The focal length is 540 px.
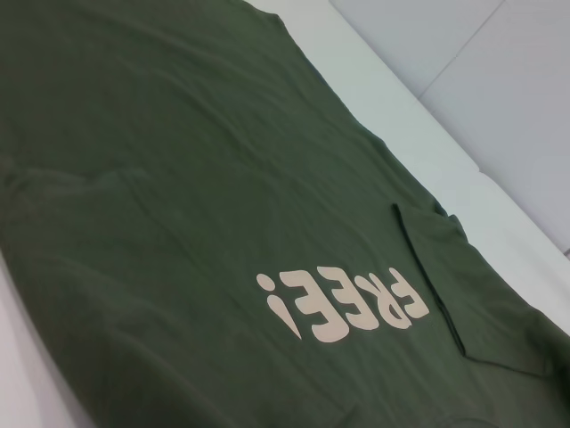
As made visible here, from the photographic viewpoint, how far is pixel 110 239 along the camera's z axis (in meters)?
0.281

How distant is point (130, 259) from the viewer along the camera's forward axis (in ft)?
0.916

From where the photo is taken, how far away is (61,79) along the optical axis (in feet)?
1.190

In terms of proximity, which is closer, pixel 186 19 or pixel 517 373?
pixel 517 373

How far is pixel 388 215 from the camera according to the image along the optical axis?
0.525 metres

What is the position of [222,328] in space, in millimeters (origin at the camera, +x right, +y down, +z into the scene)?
(-30, 58, 285)

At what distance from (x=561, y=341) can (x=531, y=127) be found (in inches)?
19.82

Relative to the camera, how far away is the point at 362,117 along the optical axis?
0.721m

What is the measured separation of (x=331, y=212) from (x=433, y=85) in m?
0.654

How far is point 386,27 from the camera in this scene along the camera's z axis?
42.80 inches

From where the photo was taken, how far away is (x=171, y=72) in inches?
18.41

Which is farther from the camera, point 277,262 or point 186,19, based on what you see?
point 186,19

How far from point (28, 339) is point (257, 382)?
0.109 meters

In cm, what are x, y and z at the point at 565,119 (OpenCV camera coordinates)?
(44.8, -15.5, 86.1)

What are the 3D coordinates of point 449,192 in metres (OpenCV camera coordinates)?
(0.222, -0.033, 0.712)

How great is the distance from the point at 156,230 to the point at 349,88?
21.28 inches

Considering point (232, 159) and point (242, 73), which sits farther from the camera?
point (242, 73)

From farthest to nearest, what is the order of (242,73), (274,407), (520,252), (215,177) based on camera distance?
(520,252), (242,73), (215,177), (274,407)

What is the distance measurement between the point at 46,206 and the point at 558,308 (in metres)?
0.584

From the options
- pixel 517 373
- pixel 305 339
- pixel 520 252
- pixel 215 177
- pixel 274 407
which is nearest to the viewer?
pixel 274 407

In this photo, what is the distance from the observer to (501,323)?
0.495m

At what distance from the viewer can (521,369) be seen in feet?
1.501

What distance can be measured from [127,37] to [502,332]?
0.414 m
